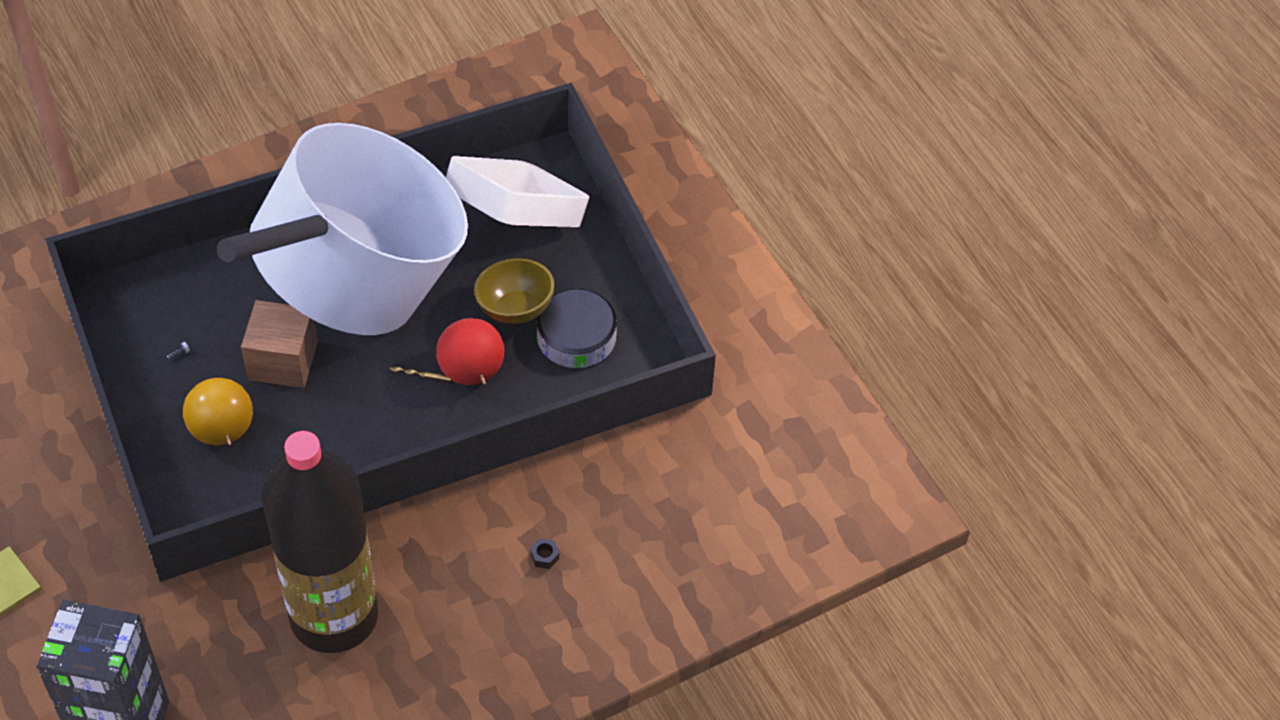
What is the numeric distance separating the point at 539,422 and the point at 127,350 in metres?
0.46

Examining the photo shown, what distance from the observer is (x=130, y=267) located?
7.796ft

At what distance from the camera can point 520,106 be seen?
7.990ft

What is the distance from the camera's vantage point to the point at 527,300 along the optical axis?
7.652 feet

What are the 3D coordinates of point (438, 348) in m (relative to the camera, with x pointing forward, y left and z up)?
(2.269, 0.210, 0.012)

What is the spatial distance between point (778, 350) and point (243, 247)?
610 millimetres

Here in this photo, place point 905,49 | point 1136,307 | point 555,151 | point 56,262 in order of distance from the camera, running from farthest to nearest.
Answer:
point 905,49 → point 1136,307 → point 555,151 → point 56,262

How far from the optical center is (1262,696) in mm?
2840

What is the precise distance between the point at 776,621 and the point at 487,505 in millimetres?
318

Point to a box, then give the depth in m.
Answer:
[101,666], 1.912 m

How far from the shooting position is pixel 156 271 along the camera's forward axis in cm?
237.4

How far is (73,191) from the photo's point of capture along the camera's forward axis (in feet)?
10.64

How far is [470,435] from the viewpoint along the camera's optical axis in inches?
85.90

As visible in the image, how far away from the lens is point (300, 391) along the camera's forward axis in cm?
229.2

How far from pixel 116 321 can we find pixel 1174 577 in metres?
1.45

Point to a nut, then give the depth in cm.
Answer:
(544, 546), 219.1 cm

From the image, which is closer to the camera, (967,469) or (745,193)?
(967,469)

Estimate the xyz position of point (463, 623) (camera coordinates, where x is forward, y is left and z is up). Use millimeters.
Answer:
(2147, 174, -260)

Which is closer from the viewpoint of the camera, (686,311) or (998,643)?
(686,311)
